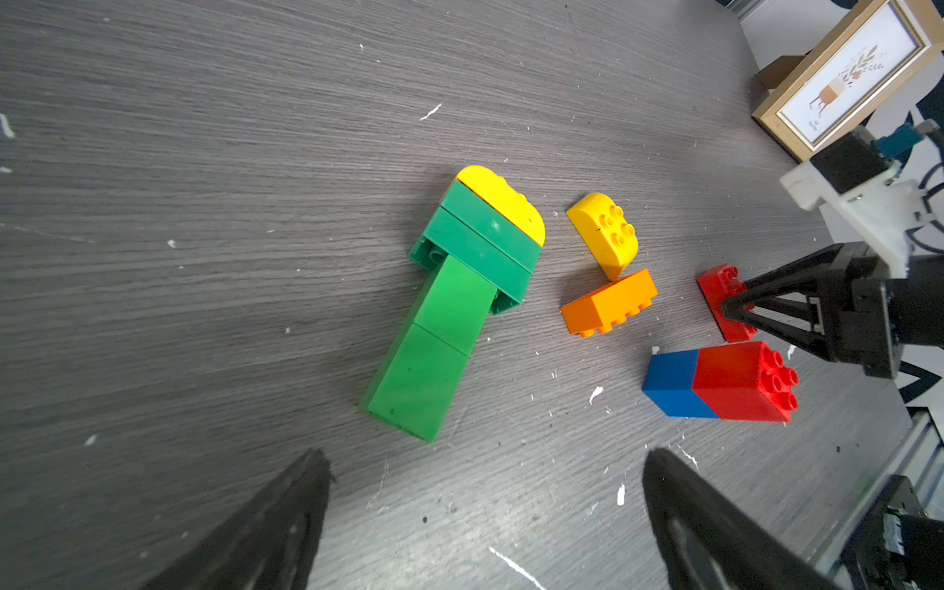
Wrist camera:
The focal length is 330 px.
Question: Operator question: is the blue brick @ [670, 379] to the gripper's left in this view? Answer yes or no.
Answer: No.

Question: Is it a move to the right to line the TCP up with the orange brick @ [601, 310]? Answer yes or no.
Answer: Yes.

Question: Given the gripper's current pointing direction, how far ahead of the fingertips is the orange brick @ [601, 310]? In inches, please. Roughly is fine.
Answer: 4in.

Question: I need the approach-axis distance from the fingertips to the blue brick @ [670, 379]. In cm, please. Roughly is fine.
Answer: 12cm.

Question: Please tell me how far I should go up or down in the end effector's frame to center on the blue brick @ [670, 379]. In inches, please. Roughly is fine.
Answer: 3in down.

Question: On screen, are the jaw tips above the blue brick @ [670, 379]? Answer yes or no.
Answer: No.

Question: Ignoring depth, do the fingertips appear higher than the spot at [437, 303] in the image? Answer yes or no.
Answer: No.

